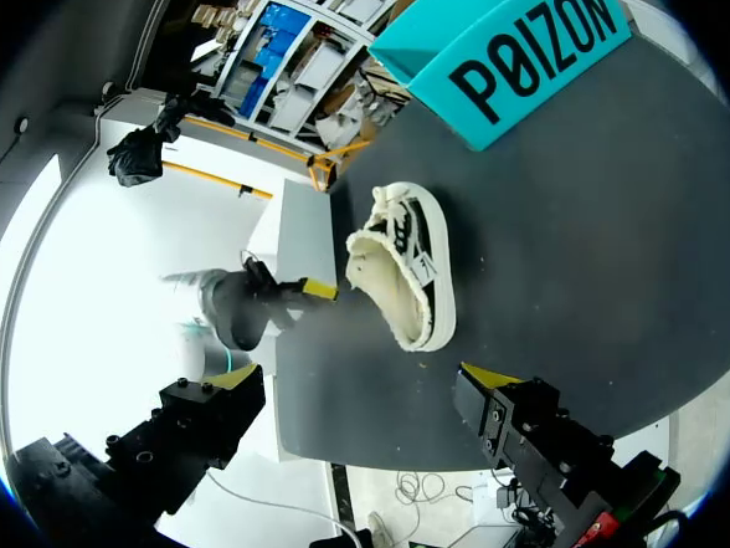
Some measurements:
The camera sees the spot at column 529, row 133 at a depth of 10.5 in.
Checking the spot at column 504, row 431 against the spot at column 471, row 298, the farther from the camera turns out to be the spot at column 471, row 298.
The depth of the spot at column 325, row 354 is 21.3 in.
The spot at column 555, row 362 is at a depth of 7.9 in.
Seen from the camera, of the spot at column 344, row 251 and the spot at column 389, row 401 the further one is the spot at column 344, row 251.
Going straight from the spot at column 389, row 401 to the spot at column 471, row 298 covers 7.9 in.
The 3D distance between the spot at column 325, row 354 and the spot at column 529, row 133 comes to 21.6 in.
